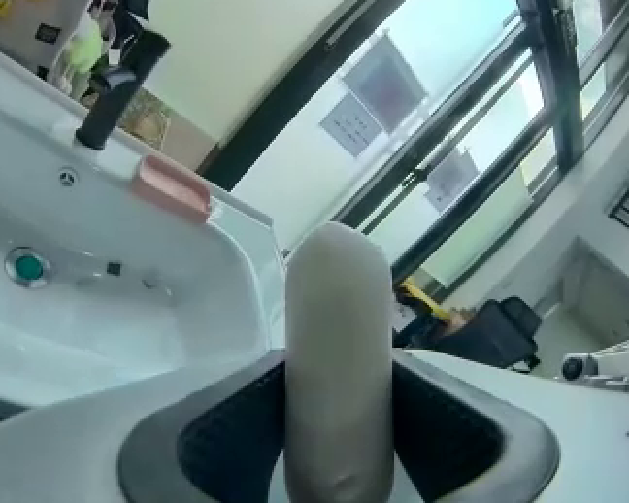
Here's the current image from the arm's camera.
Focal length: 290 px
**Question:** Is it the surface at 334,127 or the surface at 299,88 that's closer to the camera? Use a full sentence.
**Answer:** For the surface at 334,127 versus the surface at 299,88, closer to the camera is the surface at 299,88.

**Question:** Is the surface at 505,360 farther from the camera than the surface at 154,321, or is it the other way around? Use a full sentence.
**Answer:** Comparing the surface at 154,321 and the surface at 505,360, the more distant object is the surface at 505,360.

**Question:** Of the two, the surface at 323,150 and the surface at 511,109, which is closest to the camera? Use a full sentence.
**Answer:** In the depth comparison of the surface at 323,150 and the surface at 511,109, the closer one is the surface at 323,150.

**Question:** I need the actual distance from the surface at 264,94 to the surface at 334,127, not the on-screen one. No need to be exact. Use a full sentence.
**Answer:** Between the surface at 264,94 and the surface at 334,127, the distance is 0.4 m.

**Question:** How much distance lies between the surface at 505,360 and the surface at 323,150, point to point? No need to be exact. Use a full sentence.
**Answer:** The straight-line distance between the surface at 505,360 and the surface at 323,150 is 1.8 m.

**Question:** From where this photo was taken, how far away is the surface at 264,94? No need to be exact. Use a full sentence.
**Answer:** In camera coordinates, the surface at 264,94 has a depth of 1.1 m.

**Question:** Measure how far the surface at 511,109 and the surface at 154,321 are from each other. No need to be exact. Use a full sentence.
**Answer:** From the surface at 511,109 to the surface at 154,321 it is 2.2 m.

